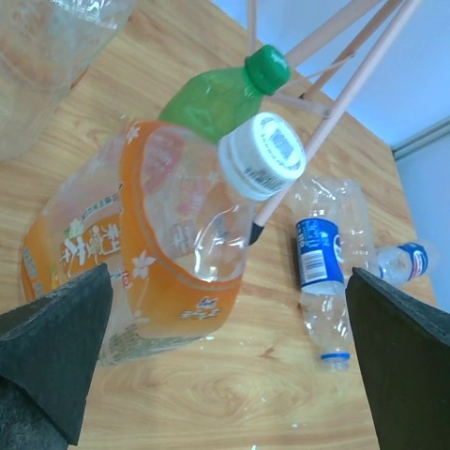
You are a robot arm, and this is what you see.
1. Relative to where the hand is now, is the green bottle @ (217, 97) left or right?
Left, judging by the image.
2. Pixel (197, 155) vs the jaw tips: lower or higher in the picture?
Pixel (197, 155) is higher in the picture.
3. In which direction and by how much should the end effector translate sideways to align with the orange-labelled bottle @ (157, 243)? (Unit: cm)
Roughly 2.9 cm left.
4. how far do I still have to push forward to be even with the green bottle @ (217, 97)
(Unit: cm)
17.9 cm in the pointing direction.
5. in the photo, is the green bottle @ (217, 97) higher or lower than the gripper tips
In the photo, the green bottle @ (217, 97) appears higher than the gripper tips.
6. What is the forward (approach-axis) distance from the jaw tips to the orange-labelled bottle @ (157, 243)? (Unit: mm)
I'd say 19 mm.
